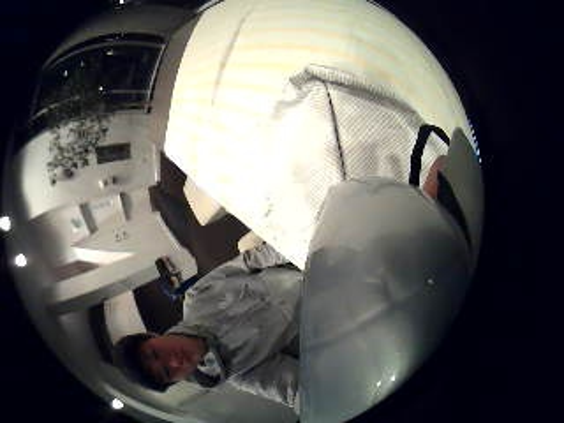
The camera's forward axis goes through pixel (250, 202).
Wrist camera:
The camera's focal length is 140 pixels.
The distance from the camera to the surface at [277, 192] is 0.29 m.
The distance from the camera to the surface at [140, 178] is 2.32 m.
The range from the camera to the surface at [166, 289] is 2.10 m.
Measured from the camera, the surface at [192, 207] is 1.25 m away.
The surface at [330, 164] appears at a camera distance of 0.19 m.
